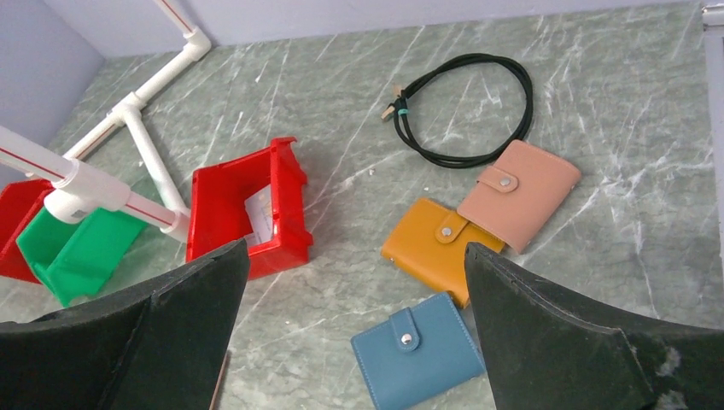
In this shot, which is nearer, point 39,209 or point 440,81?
point 440,81

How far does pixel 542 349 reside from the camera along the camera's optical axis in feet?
0.268

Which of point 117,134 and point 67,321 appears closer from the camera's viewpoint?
point 67,321

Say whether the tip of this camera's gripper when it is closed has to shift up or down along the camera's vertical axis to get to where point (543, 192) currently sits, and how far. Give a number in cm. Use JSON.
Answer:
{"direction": "up", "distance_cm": 2.9}

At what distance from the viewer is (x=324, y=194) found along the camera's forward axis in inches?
18.74

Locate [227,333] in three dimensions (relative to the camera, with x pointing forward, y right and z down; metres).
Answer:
(0.127, -0.049, 0.045)

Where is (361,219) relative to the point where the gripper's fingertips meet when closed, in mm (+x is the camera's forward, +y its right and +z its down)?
(292, -3, 1)

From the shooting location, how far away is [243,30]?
2.204 feet

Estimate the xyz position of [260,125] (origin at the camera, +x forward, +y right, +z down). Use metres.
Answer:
(0.578, -0.168, -0.120)

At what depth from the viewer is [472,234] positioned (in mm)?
370

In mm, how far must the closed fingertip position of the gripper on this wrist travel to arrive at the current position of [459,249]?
238

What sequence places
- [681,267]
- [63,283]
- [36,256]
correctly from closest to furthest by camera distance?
[681,267] → [63,283] → [36,256]

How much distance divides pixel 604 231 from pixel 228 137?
0.526 m

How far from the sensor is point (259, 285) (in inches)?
17.65

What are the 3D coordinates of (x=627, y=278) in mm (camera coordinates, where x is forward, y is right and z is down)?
(324, 229, 67)

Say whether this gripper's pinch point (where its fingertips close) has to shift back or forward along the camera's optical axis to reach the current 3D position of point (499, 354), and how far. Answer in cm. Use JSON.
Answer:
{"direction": "back", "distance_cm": 4.2}

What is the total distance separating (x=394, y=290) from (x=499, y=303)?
0.290 meters

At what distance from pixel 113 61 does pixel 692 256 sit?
109.5cm

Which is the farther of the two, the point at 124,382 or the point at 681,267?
the point at 681,267

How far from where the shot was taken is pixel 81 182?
1.193ft

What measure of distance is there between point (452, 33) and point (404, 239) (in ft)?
1.054

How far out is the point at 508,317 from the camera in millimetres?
101

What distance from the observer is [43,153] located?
1.108 feet

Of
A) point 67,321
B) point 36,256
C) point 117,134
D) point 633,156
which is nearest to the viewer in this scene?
point 67,321

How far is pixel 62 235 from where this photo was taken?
1.852ft

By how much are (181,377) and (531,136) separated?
0.413 m

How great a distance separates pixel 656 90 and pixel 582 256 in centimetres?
20.7
